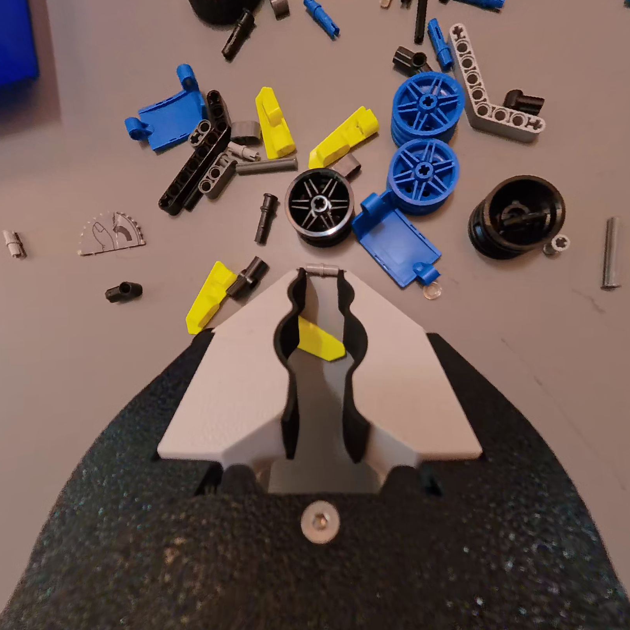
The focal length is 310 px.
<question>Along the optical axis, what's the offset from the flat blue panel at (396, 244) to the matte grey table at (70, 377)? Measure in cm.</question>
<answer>2.4</answer>
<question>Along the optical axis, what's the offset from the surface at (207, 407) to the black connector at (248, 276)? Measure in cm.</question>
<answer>7.8</answer>
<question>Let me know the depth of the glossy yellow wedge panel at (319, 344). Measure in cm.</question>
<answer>15.2</answer>
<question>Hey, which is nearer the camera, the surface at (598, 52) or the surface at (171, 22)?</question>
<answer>surface at (598, 52)</answer>
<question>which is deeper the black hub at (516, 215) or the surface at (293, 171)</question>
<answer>surface at (293, 171)</answer>
